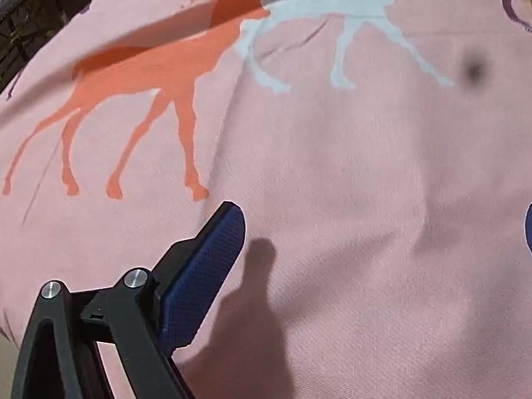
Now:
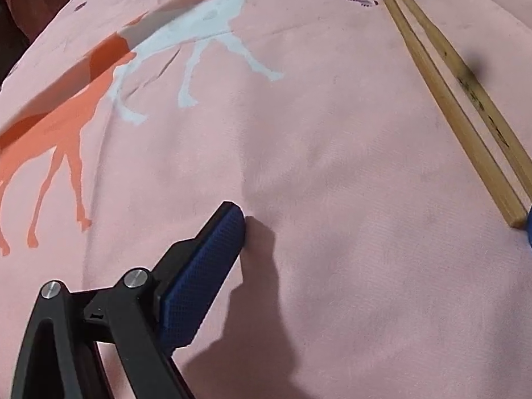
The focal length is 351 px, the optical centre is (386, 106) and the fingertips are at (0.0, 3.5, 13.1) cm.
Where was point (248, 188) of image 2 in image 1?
[431, 200]
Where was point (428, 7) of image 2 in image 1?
out of view
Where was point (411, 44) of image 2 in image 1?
out of view
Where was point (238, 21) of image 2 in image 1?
[394, 9]
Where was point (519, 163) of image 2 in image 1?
out of view
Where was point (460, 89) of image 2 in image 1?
out of view
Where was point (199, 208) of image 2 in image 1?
[360, 211]
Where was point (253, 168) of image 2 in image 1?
[434, 180]
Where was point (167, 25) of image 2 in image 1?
out of view
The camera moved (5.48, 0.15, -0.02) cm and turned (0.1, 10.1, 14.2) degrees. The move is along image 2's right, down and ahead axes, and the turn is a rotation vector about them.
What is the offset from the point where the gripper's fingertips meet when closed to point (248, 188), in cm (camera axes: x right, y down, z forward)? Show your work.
Match in image 1: (431, 200)
Lens distortion: too large to triangulate
Depth by eye ≈ 12.9 cm
Right of the camera ≈ -5.5 cm
Down from the camera ≈ 3.2 cm
From the fingertips = (right, down, depth) − fingertips = (-5.5, 3.2, 12.9) − (0.0, 3.5, 13.1) = (-5.5, -0.3, -0.2) cm
Would closing now pinch that exact spot? no
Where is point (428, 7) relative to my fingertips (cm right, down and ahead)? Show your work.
Match in image 1: out of view, so can't triangulate
Depth by eye ≈ 21.7 cm
Right of the camera ≈ 2.7 cm
Down from the camera ≈ -6.3 cm
From the fingertips = (right, down, depth) − fingertips = (2.7, -6.3, 21.7) − (0.0, 3.5, 13.1) = (2.7, -9.8, 8.6) cm
Would closing now pinch that exact spot? no
